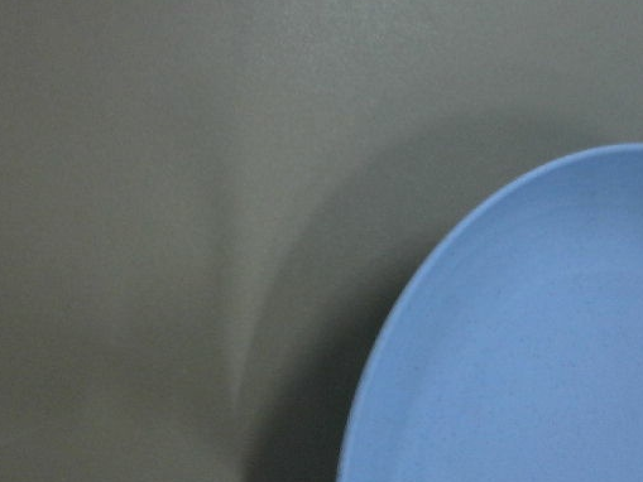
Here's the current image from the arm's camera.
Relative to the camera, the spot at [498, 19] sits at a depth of 22.4 centimeters.
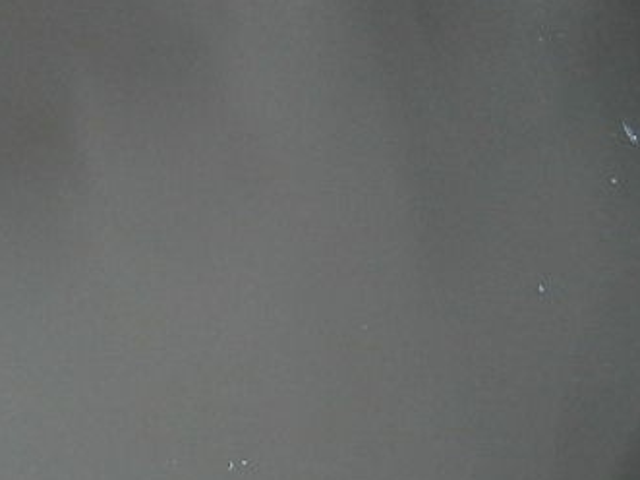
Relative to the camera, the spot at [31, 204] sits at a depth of 33.5 centimeters.
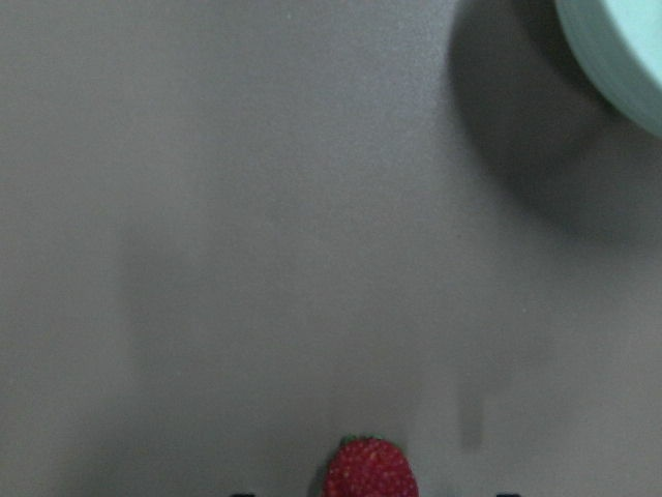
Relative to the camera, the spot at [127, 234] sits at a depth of 16.8 centimeters.
